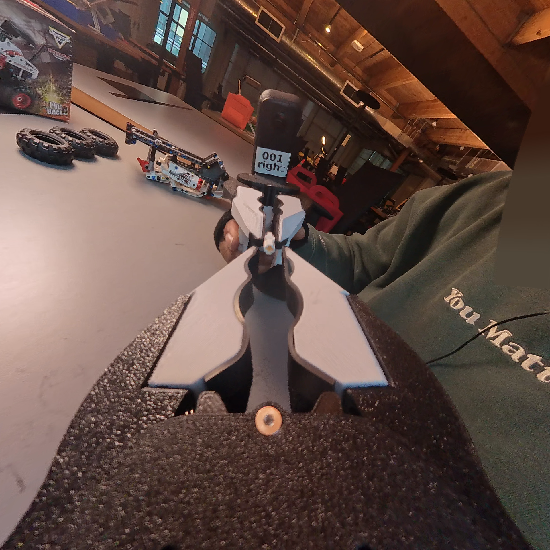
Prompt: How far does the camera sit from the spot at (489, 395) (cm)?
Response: 17.4

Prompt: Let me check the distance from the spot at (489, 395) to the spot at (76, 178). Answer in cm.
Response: 51.7

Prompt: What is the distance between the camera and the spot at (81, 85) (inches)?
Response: 21.6

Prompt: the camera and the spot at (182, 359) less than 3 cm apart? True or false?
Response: false

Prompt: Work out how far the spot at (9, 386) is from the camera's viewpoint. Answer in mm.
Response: 136

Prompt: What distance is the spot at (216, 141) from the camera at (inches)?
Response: 37.9

